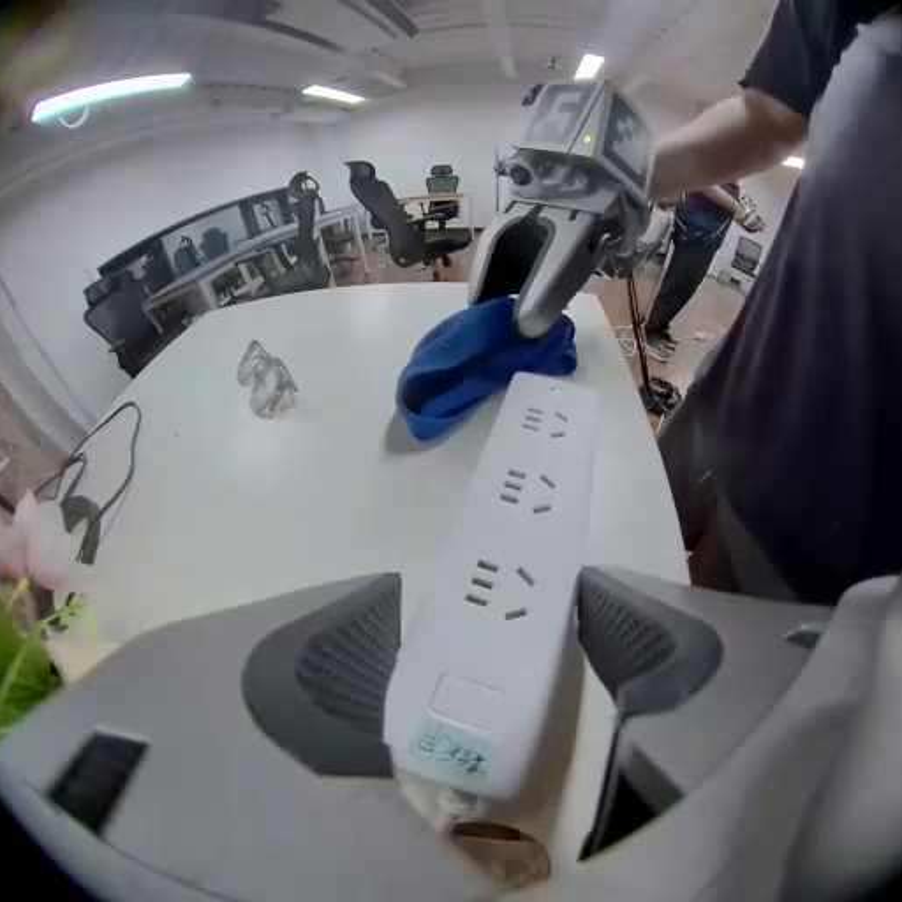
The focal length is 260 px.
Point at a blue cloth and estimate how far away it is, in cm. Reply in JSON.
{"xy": [469, 358], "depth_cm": 17.3}
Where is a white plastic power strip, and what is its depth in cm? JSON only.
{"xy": [504, 555], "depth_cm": 9.6}
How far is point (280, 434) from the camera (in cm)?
17.6
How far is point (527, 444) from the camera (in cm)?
11.9
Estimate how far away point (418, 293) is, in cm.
33.3
